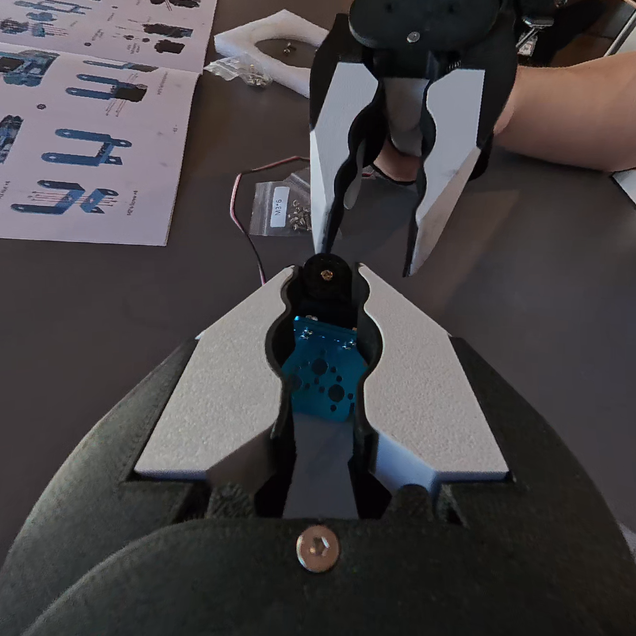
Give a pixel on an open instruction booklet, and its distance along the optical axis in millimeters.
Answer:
(43, 82), 253 millimeters

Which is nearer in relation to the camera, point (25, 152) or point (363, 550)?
point (363, 550)

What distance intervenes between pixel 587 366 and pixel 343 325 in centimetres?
16.4

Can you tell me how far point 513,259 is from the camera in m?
0.25

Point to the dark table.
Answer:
(43,381)

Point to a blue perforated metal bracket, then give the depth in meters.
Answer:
[323,376], 0.158 meters

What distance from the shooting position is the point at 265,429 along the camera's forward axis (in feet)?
0.24

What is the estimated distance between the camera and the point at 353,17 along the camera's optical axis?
174 millimetres

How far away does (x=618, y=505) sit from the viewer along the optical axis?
0.559 feet

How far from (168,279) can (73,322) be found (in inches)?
1.90

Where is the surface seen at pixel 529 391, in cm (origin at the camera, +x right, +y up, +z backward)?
(11.8, -4.0, -19.6)

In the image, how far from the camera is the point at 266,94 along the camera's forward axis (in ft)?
1.03

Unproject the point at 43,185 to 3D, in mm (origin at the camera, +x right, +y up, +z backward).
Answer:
(-166, 81, -218)

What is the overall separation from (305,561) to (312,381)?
10.5 cm

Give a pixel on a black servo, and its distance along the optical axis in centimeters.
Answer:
(324, 291), 14.1 centimeters

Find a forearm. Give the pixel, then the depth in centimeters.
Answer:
[585,114], 28.7 centimeters

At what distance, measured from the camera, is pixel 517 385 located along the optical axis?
0.20 metres

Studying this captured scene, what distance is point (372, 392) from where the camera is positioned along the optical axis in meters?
0.08

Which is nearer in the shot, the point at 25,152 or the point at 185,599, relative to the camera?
the point at 185,599

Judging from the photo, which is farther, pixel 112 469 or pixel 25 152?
pixel 25 152

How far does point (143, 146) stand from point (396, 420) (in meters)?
0.26

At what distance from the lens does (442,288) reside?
22.6 centimetres
